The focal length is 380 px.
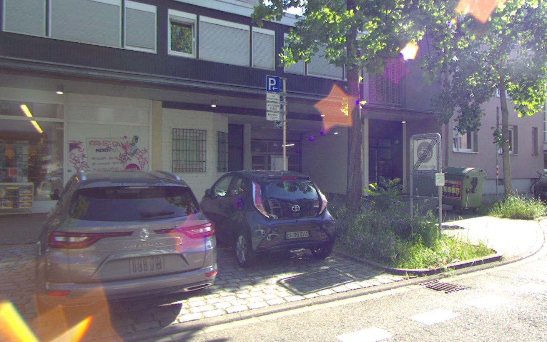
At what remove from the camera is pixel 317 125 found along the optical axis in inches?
734

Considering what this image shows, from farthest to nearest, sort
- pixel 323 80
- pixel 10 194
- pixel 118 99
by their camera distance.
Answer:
pixel 323 80 > pixel 118 99 > pixel 10 194

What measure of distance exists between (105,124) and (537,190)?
16508 millimetres

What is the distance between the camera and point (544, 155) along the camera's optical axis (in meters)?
22.4

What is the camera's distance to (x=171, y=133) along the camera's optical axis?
43.1 feet

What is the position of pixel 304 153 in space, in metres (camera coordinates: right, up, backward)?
(1.77, 0.94, -21.37)

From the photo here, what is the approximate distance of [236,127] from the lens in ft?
56.9

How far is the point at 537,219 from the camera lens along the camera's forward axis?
11.4m

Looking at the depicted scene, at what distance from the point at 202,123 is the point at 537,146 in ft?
60.9

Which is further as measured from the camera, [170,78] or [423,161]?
[170,78]

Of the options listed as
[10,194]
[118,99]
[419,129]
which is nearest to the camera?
[10,194]

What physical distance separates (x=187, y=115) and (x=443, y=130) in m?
11.2

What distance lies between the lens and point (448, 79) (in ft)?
49.9

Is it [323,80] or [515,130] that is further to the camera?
[515,130]

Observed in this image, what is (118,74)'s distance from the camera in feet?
40.3

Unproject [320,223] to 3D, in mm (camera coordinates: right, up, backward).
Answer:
(760, -811, -6080)

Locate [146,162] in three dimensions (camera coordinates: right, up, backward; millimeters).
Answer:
(-4224, 265, -12710)

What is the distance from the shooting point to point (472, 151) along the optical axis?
1781 cm

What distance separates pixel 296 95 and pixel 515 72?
22.0ft

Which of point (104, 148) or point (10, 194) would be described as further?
point (104, 148)

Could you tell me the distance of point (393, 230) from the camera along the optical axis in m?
7.40

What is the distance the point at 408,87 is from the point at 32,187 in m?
15.9

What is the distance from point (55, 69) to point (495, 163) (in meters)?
16.2
